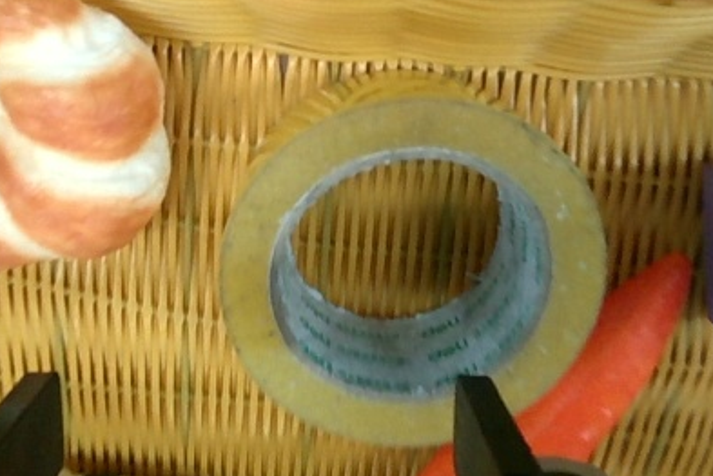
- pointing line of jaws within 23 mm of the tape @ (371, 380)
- no
